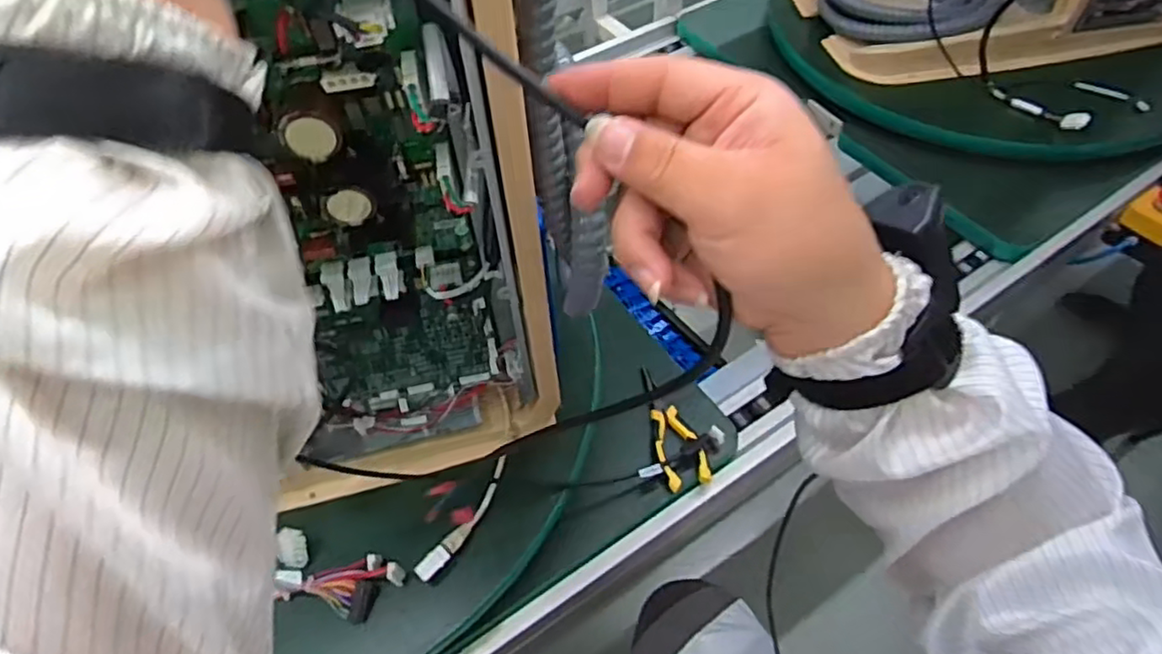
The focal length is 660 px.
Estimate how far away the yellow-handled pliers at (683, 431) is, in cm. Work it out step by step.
Edges: (645, 368), (701, 485)
True span parallel to the image plane ≈ 14.7 cm
Span in pixels = sqrt((701 - 645)^2 + (485 - 368)^2) = 130 px
Distance = focal length * true span / span in pixels = 660 * 14.7 / 130 = 74.6 cm
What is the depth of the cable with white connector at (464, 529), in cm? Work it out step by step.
Edges: (506, 460), (416, 576)
True span parallel to the image plane ≈ 14.2 cm
Span in pixels = sqrt((506 - 416)^2 + (576 - 460)^2) = 147 px
Distance = focal length * true span / span in pixels = 660 * 14.2 / 147 = 63.8 cm
